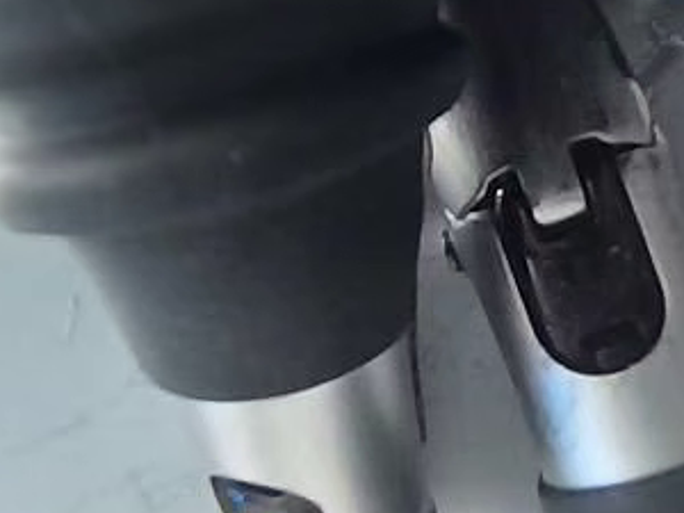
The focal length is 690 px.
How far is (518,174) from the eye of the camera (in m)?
0.063

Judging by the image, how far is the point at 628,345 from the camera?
0.058 meters

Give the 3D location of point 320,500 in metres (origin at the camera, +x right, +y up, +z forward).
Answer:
(-0.002, -0.022, 0.062)

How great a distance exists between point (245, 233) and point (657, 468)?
1.65 inches

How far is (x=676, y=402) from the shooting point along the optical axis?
0.058 m

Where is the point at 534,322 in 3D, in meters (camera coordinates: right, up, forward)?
(0.018, -0.006, 0.061)

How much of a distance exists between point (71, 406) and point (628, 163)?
63 millimetres

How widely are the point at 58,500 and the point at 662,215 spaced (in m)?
0.072

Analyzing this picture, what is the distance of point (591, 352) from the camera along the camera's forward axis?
5.9 cm

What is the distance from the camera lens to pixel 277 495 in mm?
62

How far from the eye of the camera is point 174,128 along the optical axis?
0.177 feet

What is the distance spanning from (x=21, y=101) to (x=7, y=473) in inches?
1.86

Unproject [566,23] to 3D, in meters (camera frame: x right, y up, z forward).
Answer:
(0.022, 0.023, 0.067)

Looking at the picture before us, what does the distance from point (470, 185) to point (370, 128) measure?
1.4 centimetres

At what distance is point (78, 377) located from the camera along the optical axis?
0.077 m

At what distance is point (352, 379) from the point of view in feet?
0.199

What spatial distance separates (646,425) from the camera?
0.059m

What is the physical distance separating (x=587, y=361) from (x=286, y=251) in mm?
28
